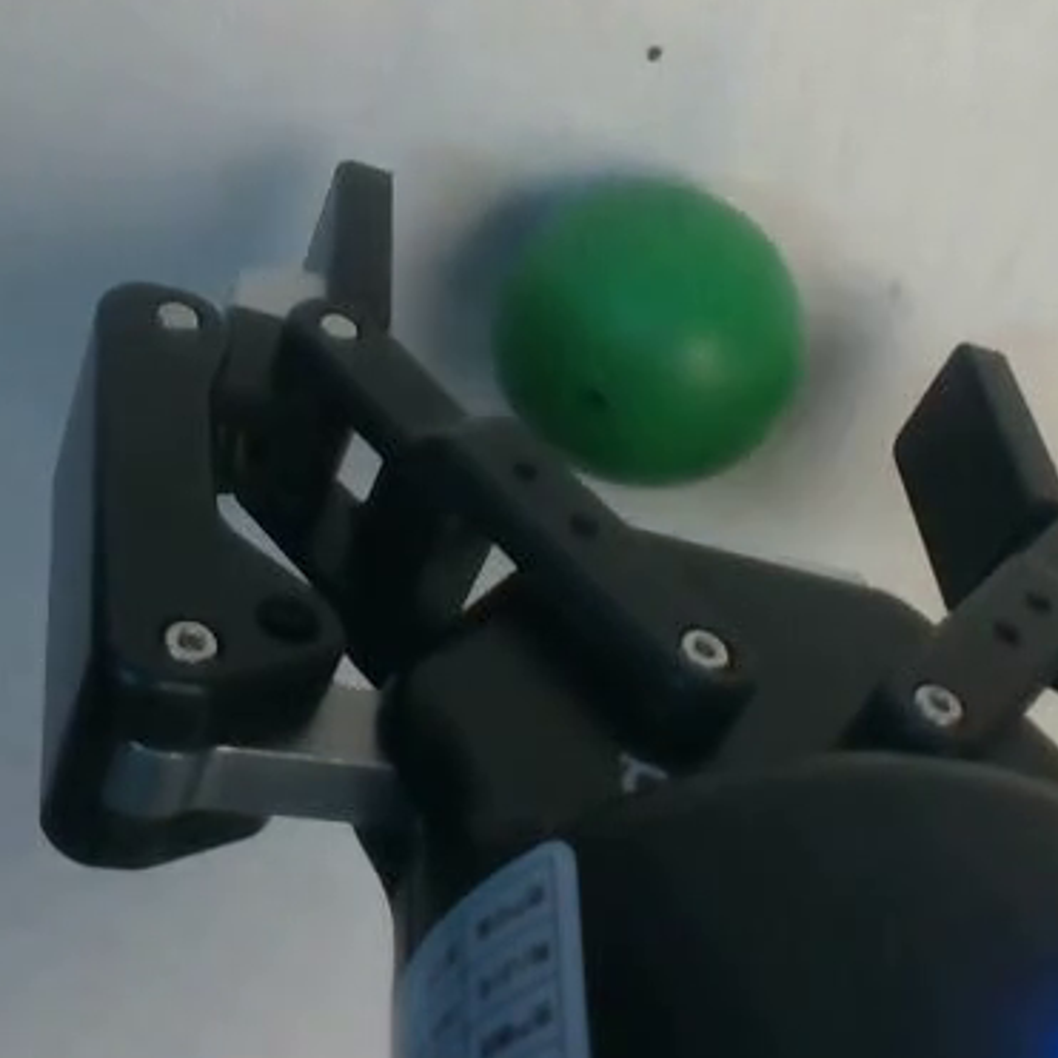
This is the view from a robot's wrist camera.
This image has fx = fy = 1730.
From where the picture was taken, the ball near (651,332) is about 233 mm away.
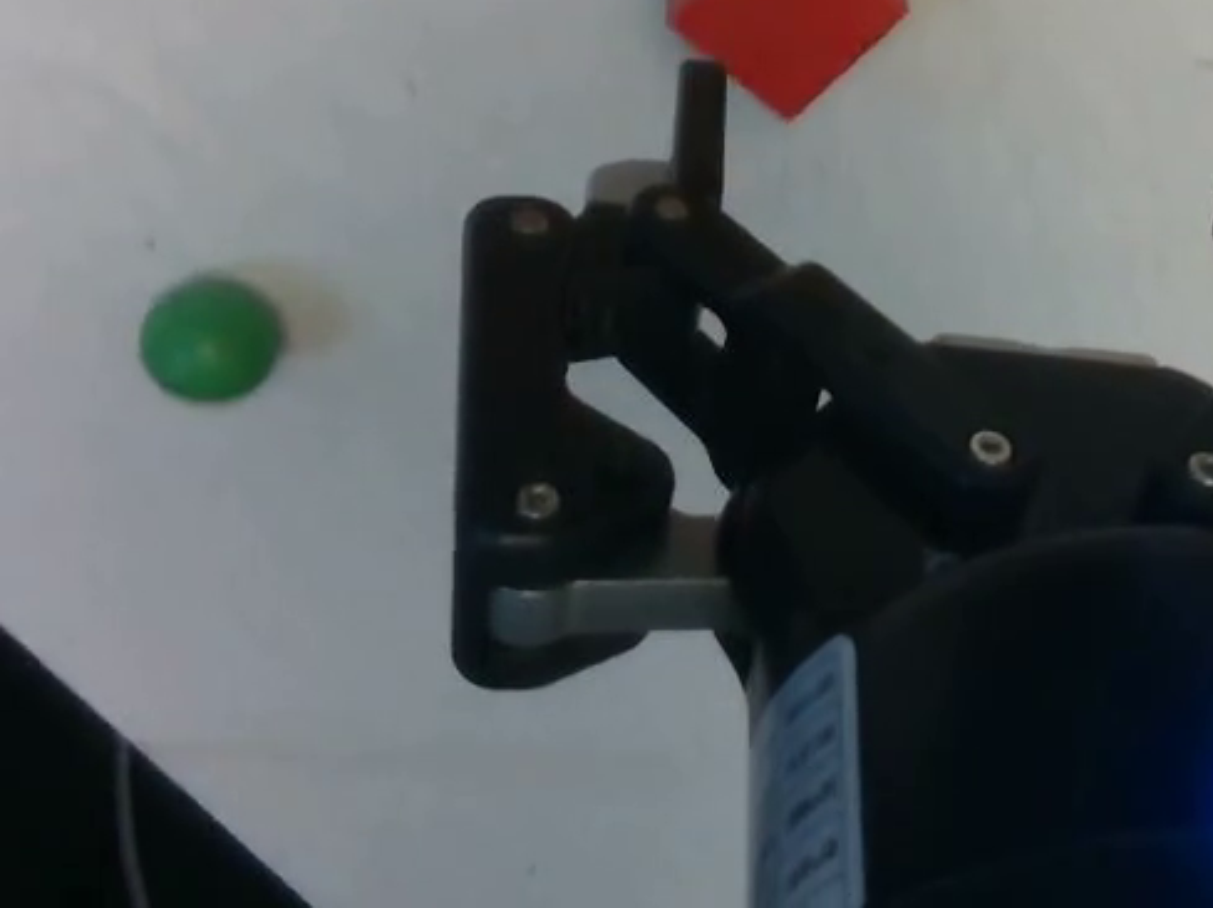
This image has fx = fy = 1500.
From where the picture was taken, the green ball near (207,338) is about 500 mm away.
